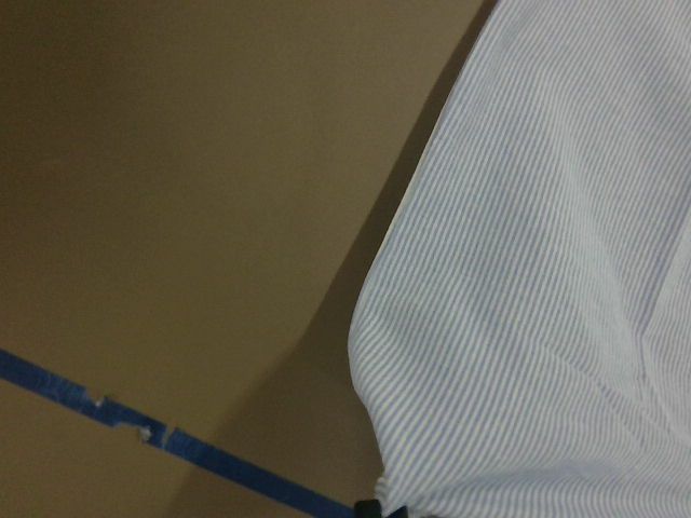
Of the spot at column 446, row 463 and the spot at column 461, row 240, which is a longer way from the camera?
spot at column 461, row 240

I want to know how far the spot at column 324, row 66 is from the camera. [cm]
21.6

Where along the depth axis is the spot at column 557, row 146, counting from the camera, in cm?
23.8

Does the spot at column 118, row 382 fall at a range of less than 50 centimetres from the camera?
Yes.

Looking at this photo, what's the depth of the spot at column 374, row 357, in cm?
20.5

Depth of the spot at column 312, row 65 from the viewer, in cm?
21.5

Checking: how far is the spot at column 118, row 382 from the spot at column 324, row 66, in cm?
15.7

